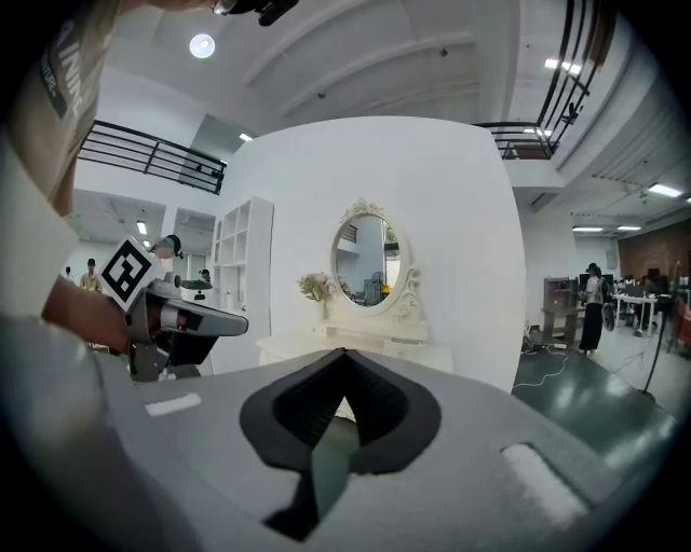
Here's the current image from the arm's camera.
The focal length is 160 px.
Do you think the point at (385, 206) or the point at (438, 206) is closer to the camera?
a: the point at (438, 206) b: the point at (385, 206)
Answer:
a: the point at (438, 206)
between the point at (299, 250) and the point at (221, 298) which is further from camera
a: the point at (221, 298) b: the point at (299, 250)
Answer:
a: the point at (221, 298)
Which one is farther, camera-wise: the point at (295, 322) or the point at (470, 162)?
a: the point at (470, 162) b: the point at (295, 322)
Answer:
b: the point at (295, 322)
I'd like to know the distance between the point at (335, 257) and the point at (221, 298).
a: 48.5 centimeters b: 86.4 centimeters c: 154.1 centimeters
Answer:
c: 154.1 centimeters
